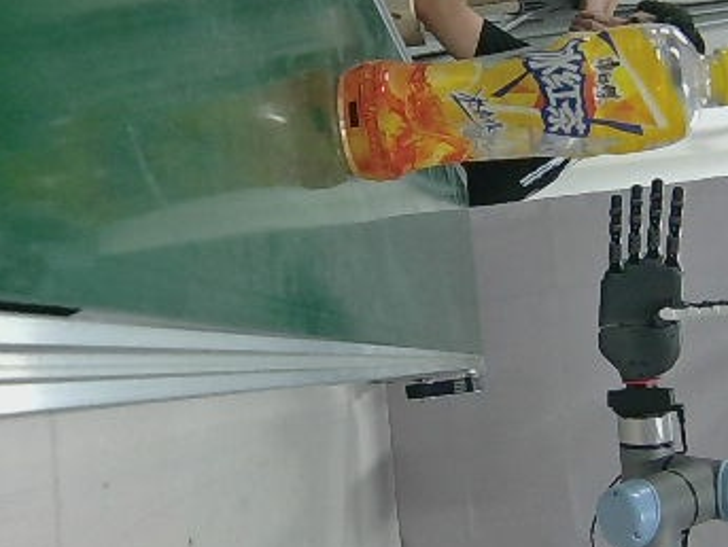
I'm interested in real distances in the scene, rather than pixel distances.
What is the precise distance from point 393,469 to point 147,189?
1496 millimetres

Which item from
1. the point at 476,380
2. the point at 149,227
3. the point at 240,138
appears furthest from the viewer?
the point at 476,380

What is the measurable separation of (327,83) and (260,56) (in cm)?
12.2

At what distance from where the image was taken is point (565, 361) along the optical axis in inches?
65.21

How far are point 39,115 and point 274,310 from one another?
174 millimetres

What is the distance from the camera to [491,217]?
170.7cm

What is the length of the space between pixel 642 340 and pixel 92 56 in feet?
3.811

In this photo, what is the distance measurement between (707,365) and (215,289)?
1466mm

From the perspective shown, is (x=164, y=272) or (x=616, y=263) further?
(x=616, y=263)

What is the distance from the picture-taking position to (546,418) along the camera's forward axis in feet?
5.435

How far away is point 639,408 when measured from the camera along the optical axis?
50.23 inches

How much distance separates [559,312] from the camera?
166.6 cm

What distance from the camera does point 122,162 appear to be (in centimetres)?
24.4

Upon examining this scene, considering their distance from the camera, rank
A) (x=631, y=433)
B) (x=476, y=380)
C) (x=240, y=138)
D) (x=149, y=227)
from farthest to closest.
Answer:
(x=476, y=380) > (x=631, y=433) > (x=240, y=138) > (x=149, y=227)

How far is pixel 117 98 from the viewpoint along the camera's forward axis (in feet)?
0.806

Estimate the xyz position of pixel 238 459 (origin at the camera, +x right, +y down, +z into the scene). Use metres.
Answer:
(-0.116, 0.173, 0.922)

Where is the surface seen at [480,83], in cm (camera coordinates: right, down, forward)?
(6.2, -10.1, 51.8)

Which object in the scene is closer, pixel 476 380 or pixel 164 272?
pixel 164 272

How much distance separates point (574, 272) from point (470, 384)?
359 mm

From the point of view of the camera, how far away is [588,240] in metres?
1.670

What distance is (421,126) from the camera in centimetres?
52.2

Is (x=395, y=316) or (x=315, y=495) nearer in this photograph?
(x=395, y=316)

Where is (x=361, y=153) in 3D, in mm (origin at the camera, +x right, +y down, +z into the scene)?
(-1, -65, 531)
